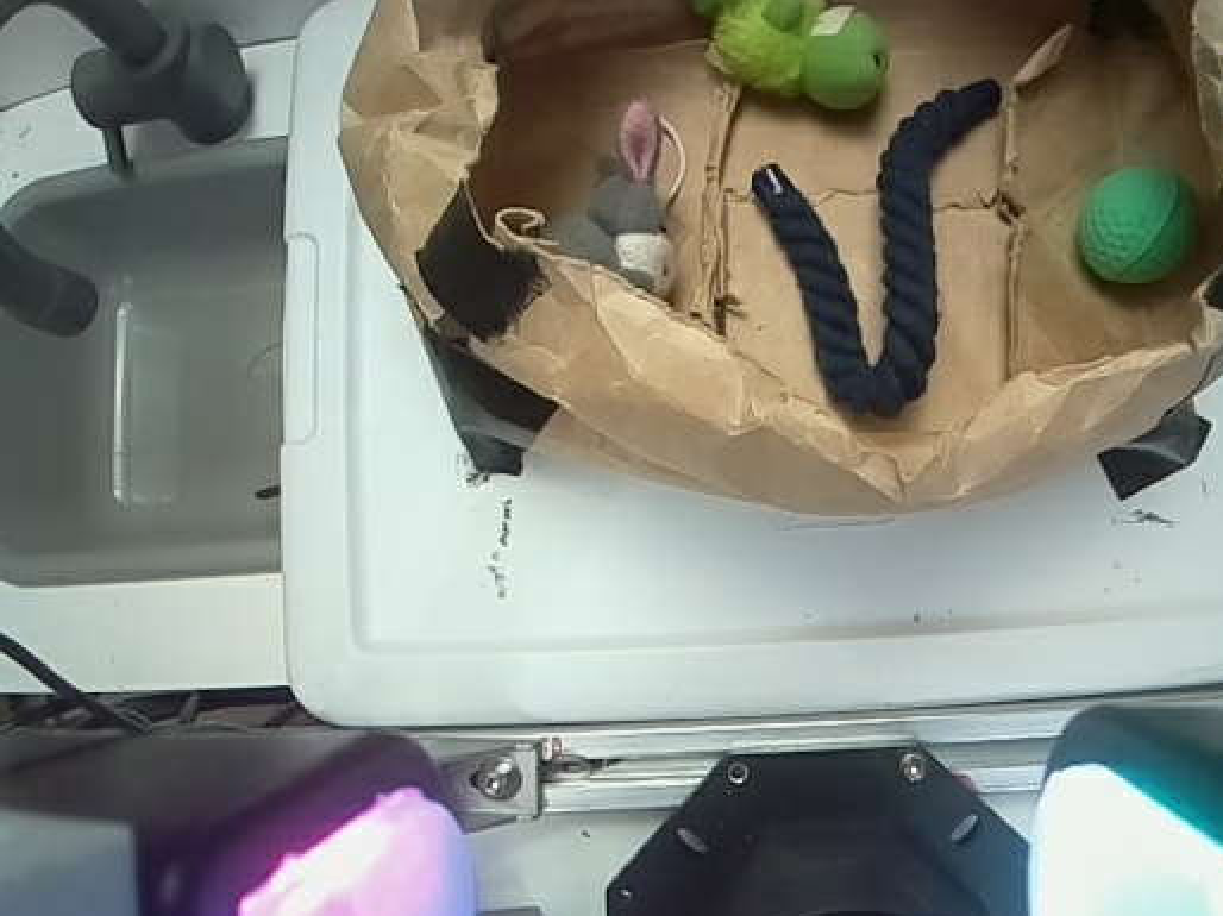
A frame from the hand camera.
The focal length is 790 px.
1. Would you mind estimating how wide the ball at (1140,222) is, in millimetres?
38 millimetres wide.
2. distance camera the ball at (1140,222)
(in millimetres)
I'd estimate 255 millimetres.
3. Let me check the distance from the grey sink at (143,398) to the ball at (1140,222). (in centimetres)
~39.8 centimetres
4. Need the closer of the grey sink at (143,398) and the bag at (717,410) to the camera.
The bag is the nearer one.
